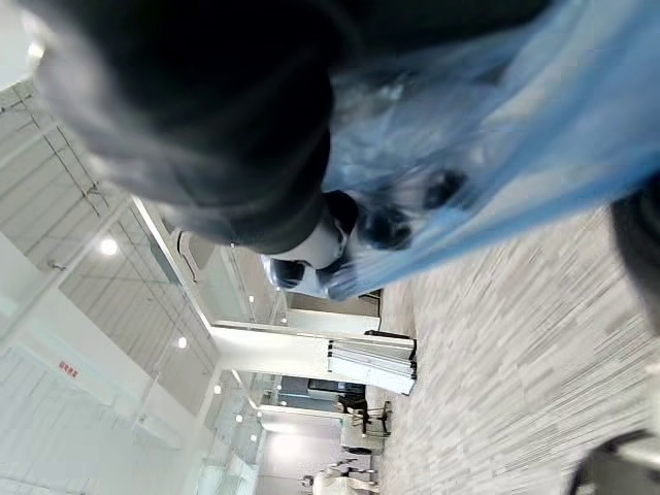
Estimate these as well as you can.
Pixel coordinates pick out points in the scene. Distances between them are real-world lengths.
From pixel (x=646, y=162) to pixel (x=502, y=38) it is 49 millimeters.
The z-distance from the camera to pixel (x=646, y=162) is 74 millimeters.
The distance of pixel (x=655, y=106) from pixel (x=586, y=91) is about 16 millimeters.
